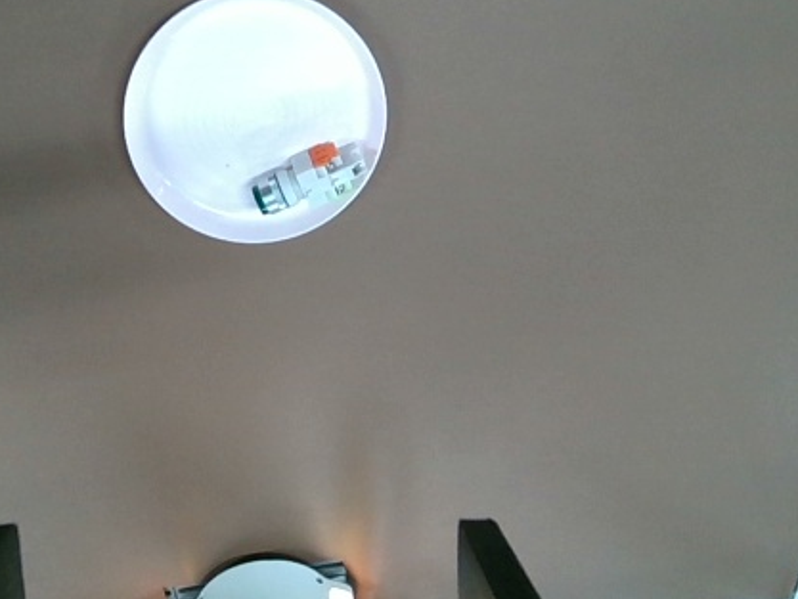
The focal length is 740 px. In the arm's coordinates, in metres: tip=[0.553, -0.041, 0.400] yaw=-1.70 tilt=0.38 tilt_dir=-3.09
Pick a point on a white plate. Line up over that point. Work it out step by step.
White plate: at (253, 75)
Where the gripper would land: (224, 80)
Offset right in the image ≈ 0.020 m
Offset up in the image ≈ 0.004 m
Image right, in the arm's axes = (cos(yaw), sin(yaw)) = (cos(-1.70), sin(-1.70)) = (-0.129, -0.992)
Image up, in the arm's axes = (-sin(yaw), cos(yaw)) = (0.992, -0.129)
Move = offset right × image right + offset up × image up = 0.020 × (-0.129, -0.992) + 0.004 × (0.992, -0.129) = (0.001, -0.020) m
Target = tip + move = (0.553, -0.041) + (0.001, -0.020) = (0.554, -0.061) m
Distance to move = √(0.001² + (-0.020)²) = 0.02002 m
Lined up to begin with (within 0.02 m)? 0.02002 ≥ 0.02, so no
